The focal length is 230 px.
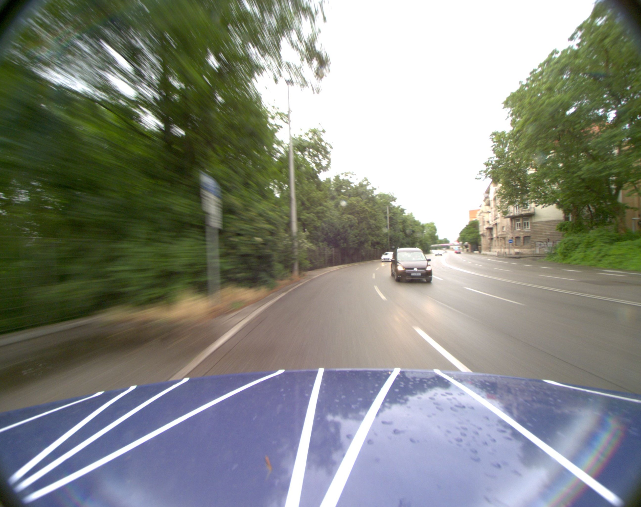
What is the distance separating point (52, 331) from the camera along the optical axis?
4935 millimetres

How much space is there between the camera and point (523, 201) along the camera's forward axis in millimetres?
35846

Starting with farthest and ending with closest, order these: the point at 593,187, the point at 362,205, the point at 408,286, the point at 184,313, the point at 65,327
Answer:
the point at 362,205, the point at 593,187, the point at 408,286, the point at 65,327, the point at 184,313

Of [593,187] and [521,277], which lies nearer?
[521,277]

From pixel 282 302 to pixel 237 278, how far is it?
1711mm

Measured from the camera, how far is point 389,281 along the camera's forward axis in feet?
41.3

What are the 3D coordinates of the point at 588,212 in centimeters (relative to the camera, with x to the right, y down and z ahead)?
(4343, -707, 3660)

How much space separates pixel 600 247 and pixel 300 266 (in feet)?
85.7

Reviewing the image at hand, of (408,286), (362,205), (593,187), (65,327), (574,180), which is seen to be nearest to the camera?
(65,327)

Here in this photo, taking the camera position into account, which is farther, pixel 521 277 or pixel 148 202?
pixel 521 277

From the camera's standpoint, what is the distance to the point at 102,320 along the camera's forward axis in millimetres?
5659

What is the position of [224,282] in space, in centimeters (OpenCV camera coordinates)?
(-324, 87, 750)

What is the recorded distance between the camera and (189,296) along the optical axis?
20.7ft

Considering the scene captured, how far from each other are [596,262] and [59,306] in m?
33.0

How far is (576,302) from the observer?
7164mm

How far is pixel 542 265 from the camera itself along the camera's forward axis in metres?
22.0

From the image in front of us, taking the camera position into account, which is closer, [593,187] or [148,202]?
[148,202]

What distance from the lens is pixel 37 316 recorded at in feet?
17.6

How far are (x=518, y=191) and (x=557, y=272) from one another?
22.3 meters

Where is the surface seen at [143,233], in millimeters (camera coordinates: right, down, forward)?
(-4764, -607, 6023)

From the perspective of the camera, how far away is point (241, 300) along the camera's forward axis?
6726 mm

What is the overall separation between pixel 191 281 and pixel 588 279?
18813 mm

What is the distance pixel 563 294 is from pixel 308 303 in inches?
375
